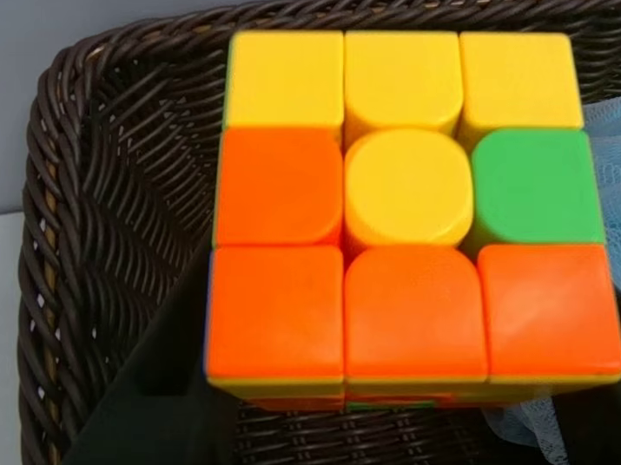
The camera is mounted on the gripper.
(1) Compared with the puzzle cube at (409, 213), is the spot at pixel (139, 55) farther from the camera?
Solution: Yes.
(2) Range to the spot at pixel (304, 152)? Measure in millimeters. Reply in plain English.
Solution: Measured from the camera, the spot at pixel (304, 152) is 86 mm away.
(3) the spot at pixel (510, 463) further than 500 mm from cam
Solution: No.
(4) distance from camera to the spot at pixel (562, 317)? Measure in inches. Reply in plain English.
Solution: In camera coordinates, the spot at pixel (562, 317) has a depth of 3.0 in.
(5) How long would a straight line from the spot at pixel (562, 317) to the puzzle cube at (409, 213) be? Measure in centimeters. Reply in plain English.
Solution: distance from the spot at pixel (562, 317) to the puzzle cube at (409, 213) is roughly 2.6 cm
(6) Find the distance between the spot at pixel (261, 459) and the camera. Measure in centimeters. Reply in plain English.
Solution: Relative to the camera, the spot at pixel (261, 459) sits at a depth of 22.2 cm.
